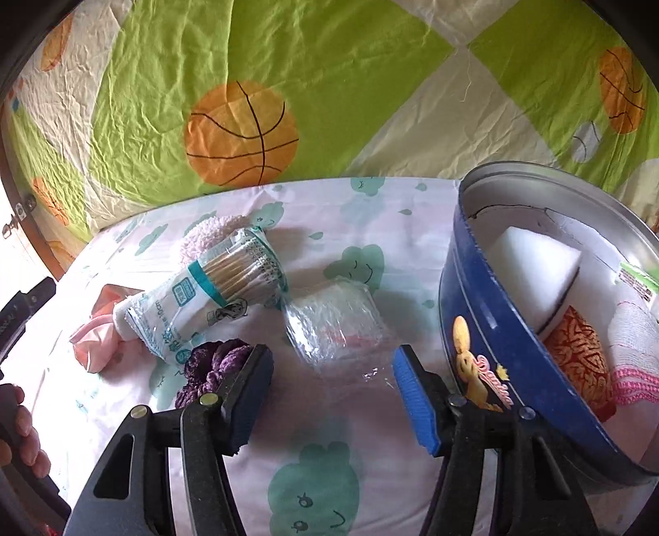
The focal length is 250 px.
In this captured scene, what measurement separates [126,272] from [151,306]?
18.7cm

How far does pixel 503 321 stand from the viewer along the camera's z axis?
2.93 inches

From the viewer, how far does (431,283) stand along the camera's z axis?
0.17 meters

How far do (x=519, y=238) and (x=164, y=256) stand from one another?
333mm

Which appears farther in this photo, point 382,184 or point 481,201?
point 382,184

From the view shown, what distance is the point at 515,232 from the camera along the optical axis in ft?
0.38

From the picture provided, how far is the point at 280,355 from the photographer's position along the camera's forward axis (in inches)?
5.87

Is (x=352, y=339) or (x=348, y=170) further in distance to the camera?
(x=348, y=170)

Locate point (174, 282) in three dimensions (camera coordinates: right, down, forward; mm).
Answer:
(-102, -1, 142)

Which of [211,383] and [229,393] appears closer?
[229,393]

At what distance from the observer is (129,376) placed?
0.472 ft

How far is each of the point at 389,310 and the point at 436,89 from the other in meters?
0.23

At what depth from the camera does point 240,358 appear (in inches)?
4.65

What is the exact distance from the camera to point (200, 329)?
13.6cm

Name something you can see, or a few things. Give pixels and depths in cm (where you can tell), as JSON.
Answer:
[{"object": "clear plastic packet", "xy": [334, 322]}, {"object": "white sponge", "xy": [531, 272], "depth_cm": 9.3}, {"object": "pink pom", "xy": [206, 235], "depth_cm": 18.9}, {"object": "purple scrunchie", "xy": [210, 363], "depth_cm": 12.3}, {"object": "green basketball-print sheet", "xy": [288, 62]}, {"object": "pink cloth", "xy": [93, 330]}]

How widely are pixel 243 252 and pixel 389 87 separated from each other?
0.705ft

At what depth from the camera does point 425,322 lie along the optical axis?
0.15 metres

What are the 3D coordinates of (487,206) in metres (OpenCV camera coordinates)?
(0.142, -0.071, 0.193)
